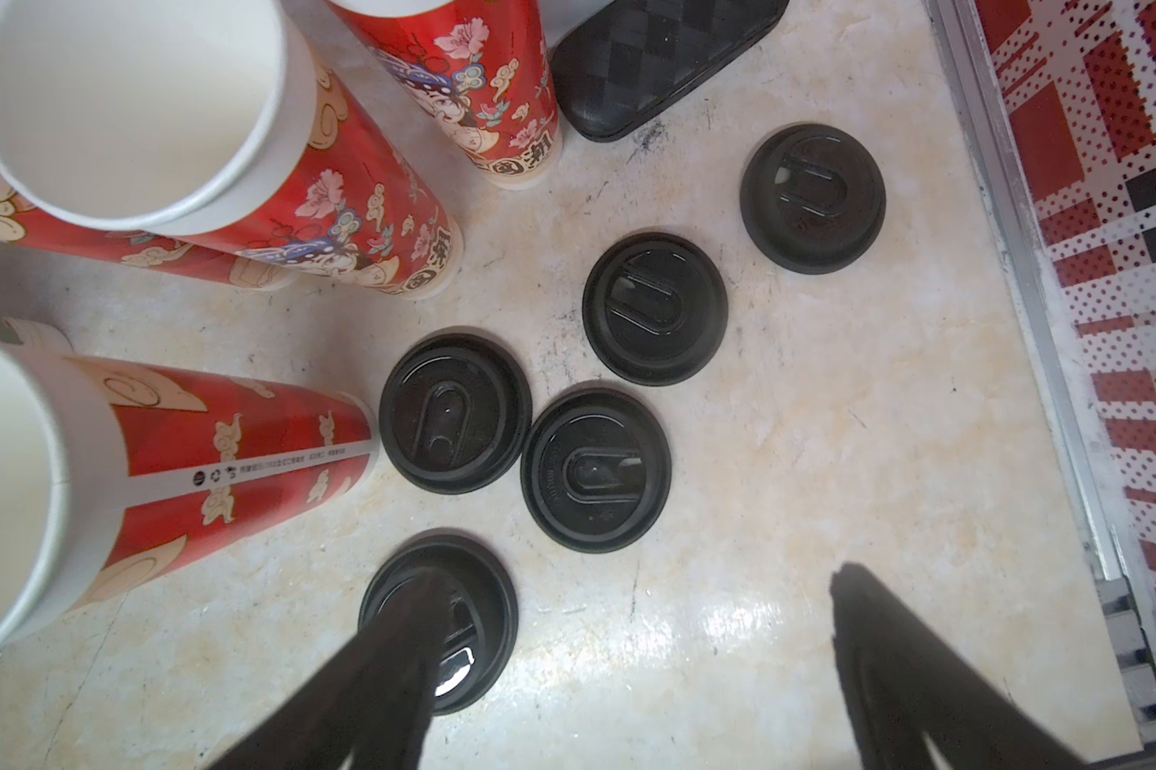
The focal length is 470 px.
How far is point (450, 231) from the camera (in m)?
0.275
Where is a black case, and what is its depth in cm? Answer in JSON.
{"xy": [656, 43], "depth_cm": 27.8}
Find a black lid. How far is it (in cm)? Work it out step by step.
Location: (595, 453)
Opposite edges: (521, 469), (670, 469)
Span in pixels = 670 - 521 = 149 px
Actual span ≈ 8.7 cm
Distance from the camera = focal length × actual span / span in pixels = 470 × 8.7 / 149 = 27.4 cm
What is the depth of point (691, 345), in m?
0.276
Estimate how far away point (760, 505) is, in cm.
28.3
